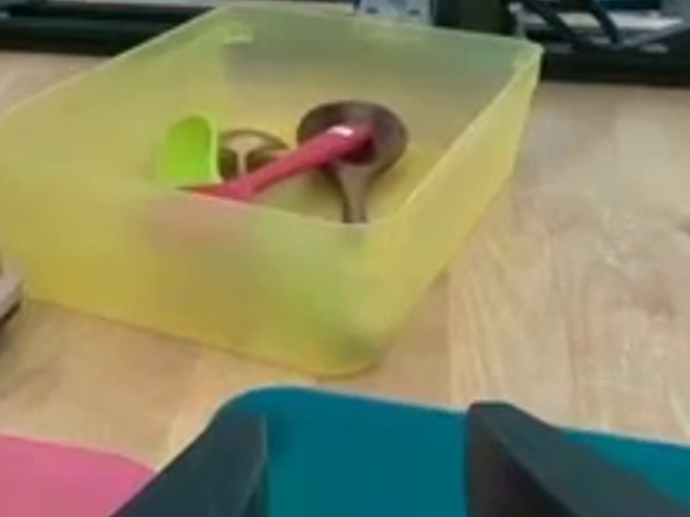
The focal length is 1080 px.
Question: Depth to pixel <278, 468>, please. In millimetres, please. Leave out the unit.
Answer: 283

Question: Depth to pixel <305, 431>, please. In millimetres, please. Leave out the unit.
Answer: 277

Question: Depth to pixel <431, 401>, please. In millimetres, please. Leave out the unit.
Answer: 392

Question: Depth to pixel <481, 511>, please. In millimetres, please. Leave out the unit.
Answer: 100

